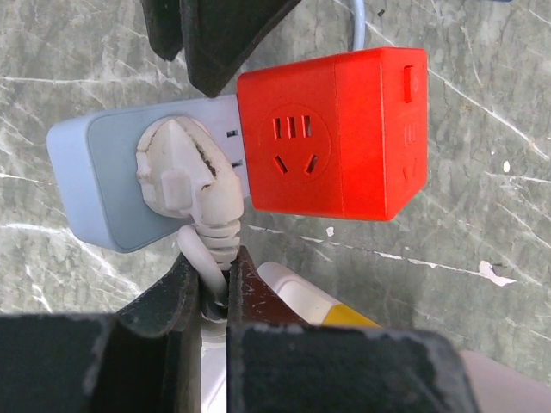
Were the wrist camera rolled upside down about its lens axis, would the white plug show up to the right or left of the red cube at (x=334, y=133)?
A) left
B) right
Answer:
B)
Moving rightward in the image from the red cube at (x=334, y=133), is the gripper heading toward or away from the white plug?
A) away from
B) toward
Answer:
A)
